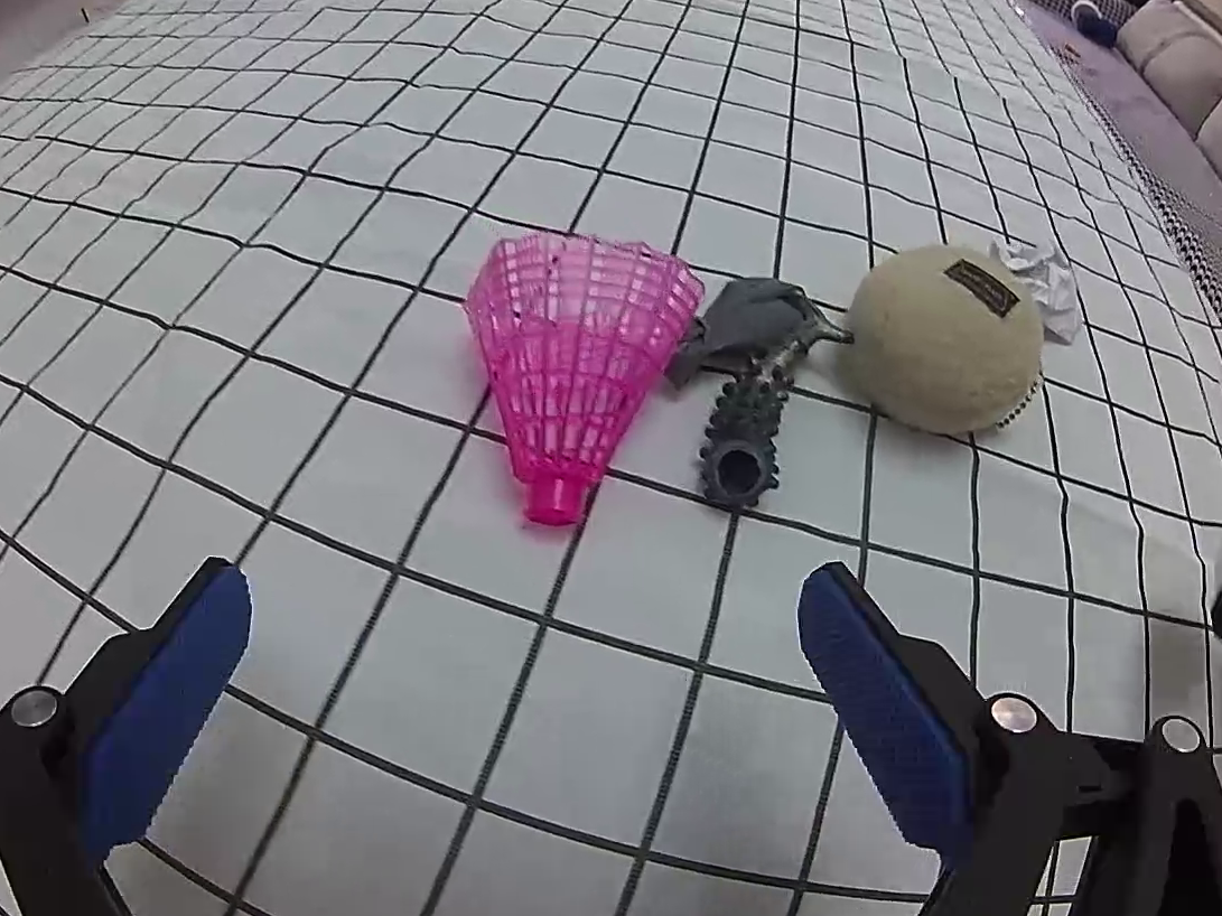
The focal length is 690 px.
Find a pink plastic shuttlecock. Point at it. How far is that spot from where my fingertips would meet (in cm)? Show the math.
Where the fingertips would meet: pixel (526, 554), depth ≈ 13.1 cm
Pink plastic shuttlecock: pixel (578, 324), depth ≈ 17.1 cm
Ahead = object depth - fingertip depth = 17.1 - 13.1 = 4.0 cm
Right of the fingertips ≈ 1.3 cm
Down from the fingertips ≈ -4.7 cm
Distance = sqrt(ahead^2 + right^2 + down^2) = sqrt(4.0^2 + 1.3^2 + (-4.7)^2) = 6.3 cm
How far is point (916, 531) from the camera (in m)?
0.174
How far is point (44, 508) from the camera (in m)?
0.171
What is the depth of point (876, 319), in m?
0.184
